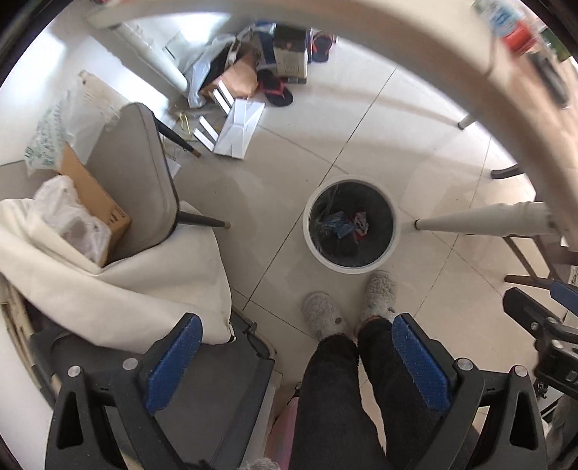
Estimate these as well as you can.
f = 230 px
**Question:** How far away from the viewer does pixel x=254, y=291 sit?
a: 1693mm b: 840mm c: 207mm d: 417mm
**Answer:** b

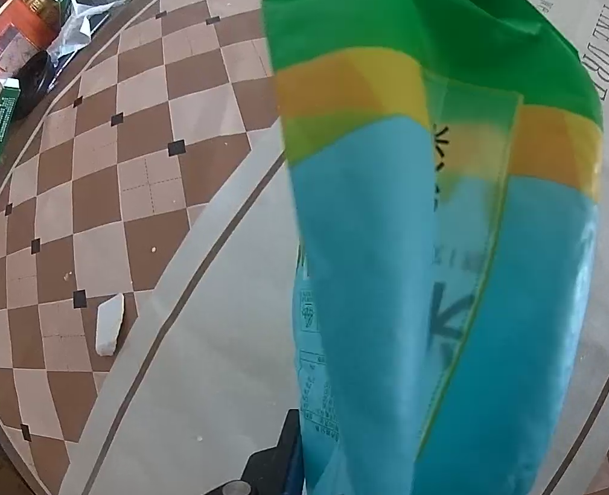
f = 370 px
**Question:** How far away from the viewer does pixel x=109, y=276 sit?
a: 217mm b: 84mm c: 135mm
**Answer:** a

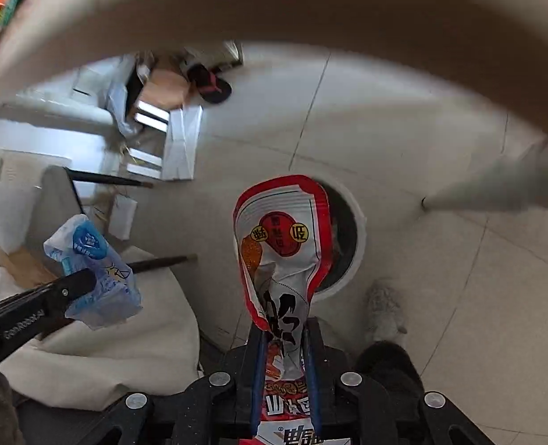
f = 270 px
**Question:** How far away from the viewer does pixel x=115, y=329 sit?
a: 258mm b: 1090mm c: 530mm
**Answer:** c

